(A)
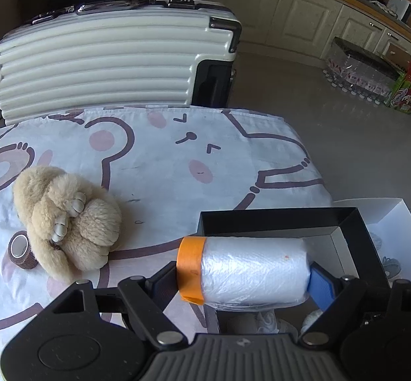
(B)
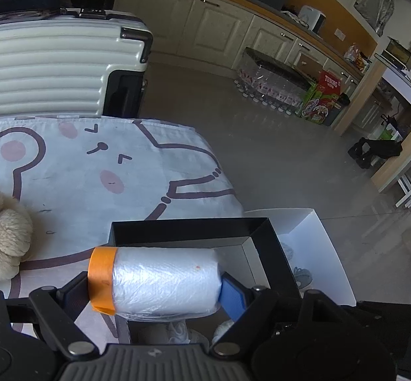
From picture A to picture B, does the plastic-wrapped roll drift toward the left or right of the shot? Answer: Left.
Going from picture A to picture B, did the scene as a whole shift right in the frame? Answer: No.
